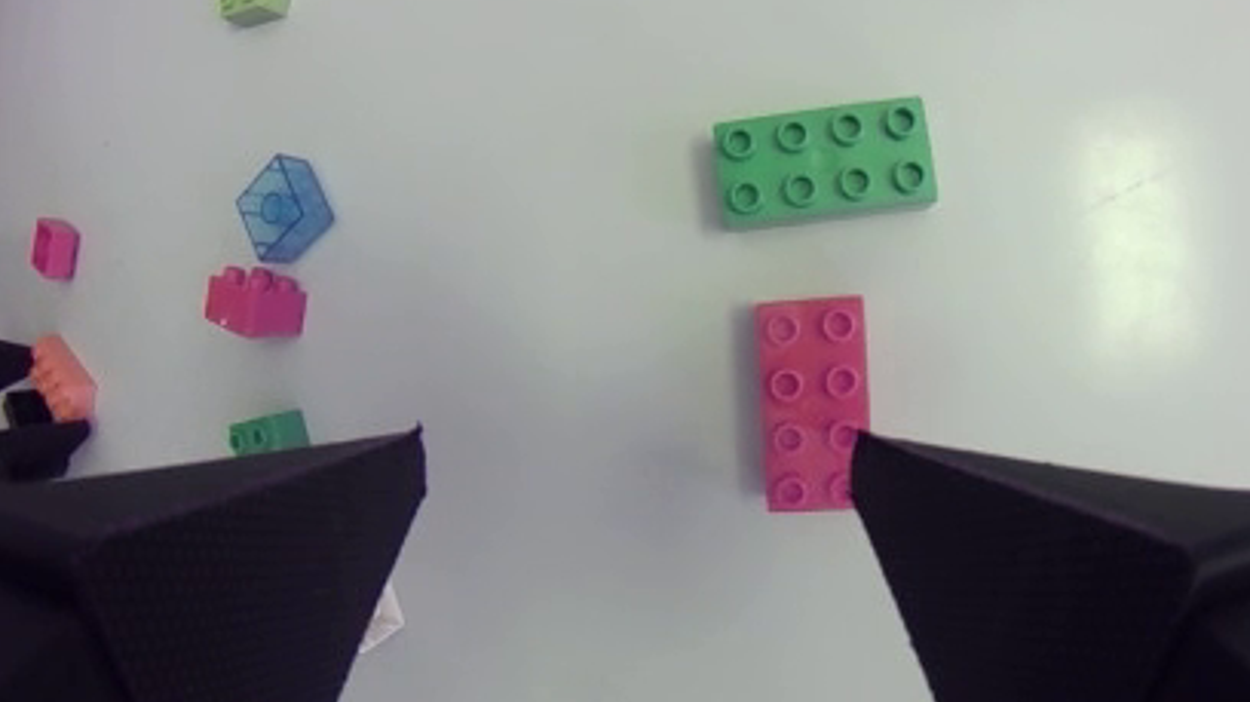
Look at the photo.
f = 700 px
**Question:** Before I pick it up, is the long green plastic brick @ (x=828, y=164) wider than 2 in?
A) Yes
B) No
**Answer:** B

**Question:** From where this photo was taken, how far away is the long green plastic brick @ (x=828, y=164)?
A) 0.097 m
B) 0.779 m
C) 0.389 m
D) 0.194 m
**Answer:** D

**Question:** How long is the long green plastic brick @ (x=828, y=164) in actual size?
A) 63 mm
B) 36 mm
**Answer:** A

